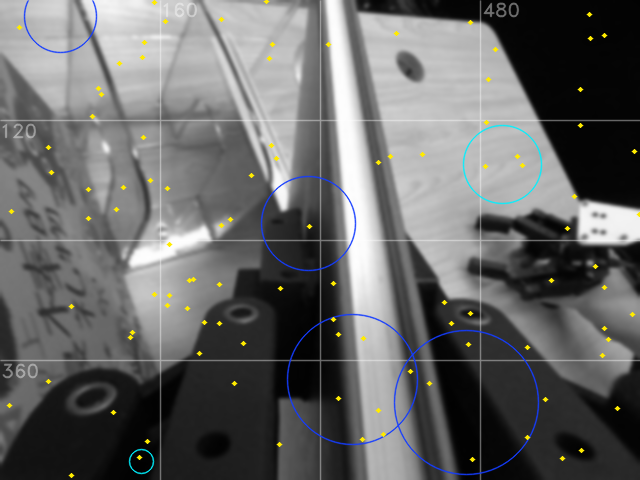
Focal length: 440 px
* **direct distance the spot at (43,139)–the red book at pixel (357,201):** 22.0cm
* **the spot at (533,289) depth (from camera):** 48.7cm
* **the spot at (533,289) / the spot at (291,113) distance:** 32.3cm
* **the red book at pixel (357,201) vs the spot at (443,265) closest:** the red book at pixel (357,201)
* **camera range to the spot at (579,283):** 48.1cm
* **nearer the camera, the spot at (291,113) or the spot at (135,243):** the spot at (135,243)
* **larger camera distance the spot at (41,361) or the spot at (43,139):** the spot at (43,139)
